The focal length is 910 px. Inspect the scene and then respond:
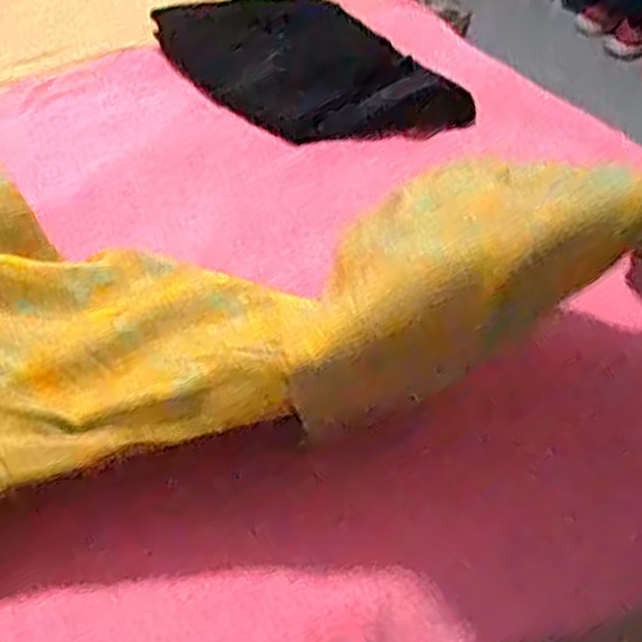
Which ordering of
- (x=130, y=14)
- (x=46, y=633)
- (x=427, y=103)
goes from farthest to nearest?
(x=130, y=14)
(x=427, y=103)
(x=46, y=633)

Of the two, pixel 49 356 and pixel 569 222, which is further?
pixel 49 356

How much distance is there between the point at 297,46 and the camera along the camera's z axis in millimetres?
1020

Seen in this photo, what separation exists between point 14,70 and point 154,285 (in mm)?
517

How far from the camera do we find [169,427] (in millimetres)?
538

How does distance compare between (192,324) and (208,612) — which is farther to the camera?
(192,324)

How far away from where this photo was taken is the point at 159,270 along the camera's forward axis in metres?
0.70

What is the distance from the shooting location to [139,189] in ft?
2.74

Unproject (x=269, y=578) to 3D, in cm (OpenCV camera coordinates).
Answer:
(-3.1, 15.4, 54.1)

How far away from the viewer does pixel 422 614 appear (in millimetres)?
530

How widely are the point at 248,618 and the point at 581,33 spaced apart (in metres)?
2.11

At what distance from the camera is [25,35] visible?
42.91 inches

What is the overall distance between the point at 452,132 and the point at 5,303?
0.51 metres

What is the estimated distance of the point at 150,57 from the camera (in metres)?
1.02

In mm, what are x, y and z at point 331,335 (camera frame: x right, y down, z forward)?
(6, 8, 536)

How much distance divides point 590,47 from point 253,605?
211.1cm

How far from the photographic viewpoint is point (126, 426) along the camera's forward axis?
0.54 metres

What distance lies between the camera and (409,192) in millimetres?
671

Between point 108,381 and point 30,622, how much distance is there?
0.483 feet

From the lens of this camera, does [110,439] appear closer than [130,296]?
Yes

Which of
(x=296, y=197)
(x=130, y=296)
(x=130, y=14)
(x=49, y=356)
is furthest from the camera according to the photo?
(x=130, y=14)

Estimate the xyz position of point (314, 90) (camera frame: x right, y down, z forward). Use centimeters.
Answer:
(-0.7, -25.2, 98.8)

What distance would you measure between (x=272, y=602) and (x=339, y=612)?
0.131ft
